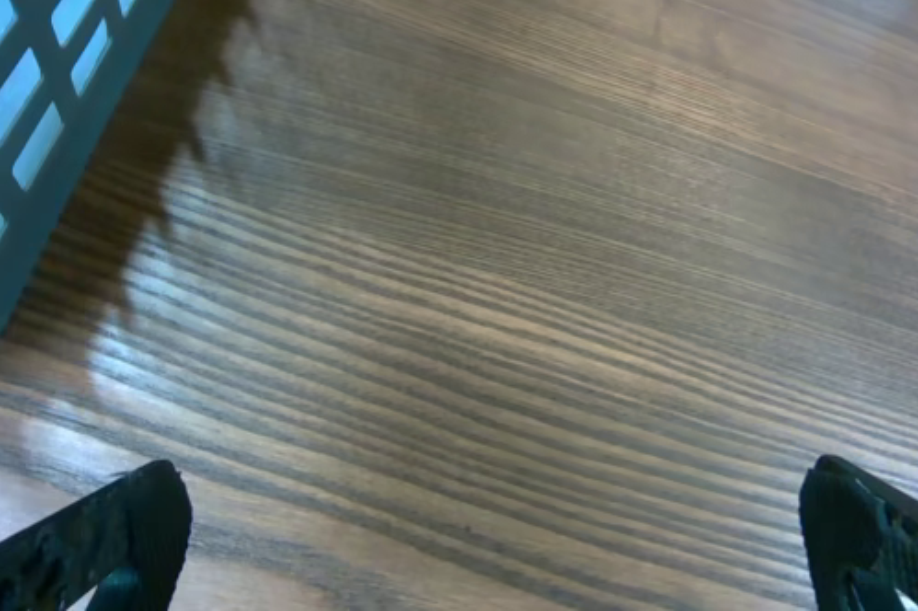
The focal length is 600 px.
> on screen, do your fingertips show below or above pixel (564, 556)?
Above.
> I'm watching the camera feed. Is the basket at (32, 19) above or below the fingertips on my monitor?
Above.
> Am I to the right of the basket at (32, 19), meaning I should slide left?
Yep.
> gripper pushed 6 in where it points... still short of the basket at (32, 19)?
Nope.
